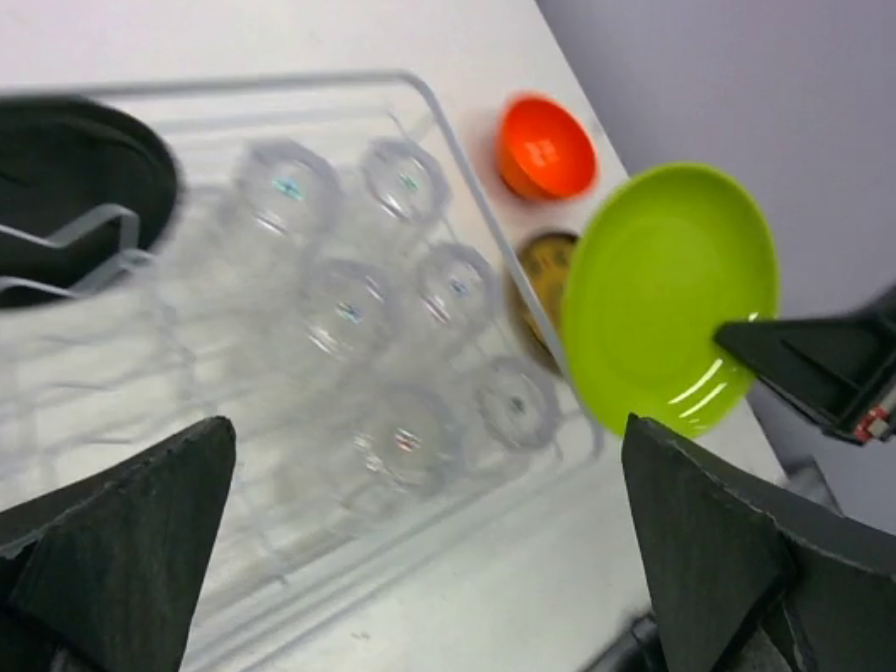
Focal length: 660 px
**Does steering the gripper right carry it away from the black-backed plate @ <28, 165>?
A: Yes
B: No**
A

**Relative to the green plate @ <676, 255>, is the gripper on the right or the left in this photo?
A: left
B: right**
A

